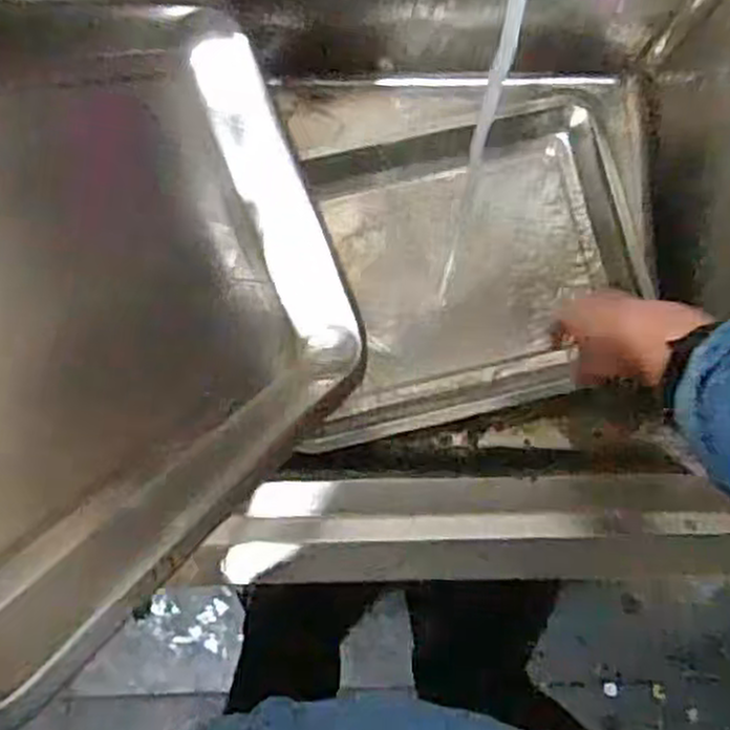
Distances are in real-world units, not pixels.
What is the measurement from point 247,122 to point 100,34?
11.4 centimetres

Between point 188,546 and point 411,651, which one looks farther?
point 411,651

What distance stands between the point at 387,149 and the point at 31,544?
22.54 inches

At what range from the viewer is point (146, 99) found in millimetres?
544

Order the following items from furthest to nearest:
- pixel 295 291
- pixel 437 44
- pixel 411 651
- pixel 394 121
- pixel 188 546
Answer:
1. pixel 411 651
2. pixel 394 121
3. pixel 437 44
4. pixel 295 291
5. pixel 188 546

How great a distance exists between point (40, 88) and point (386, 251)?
0.41 metres

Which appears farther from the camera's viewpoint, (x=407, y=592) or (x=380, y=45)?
(x=407, y=592)

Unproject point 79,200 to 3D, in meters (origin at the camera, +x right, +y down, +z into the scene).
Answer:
(-0.189, -0.109, 0.532)

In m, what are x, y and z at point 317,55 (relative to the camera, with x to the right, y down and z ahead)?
(-0.051, -0.324, 0.822)

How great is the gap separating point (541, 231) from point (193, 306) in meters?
0.42

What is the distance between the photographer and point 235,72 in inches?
22.15

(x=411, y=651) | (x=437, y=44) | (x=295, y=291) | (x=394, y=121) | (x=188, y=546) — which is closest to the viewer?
(x=188, y=546)

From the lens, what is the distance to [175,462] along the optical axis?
46.1 centimetres

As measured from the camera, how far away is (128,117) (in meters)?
0.54

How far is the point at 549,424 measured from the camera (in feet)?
2.69

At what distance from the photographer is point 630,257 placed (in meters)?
0.82

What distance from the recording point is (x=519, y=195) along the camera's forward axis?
2.831 feet

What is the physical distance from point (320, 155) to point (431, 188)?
121 millimetres

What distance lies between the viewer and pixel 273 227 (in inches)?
23.60

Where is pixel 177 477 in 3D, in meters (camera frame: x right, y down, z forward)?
(-0.101, 0.060, 0.452)

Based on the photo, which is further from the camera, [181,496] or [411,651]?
[411,651]

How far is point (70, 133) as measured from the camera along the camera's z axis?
1.710 feet

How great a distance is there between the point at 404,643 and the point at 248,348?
0.82 meters
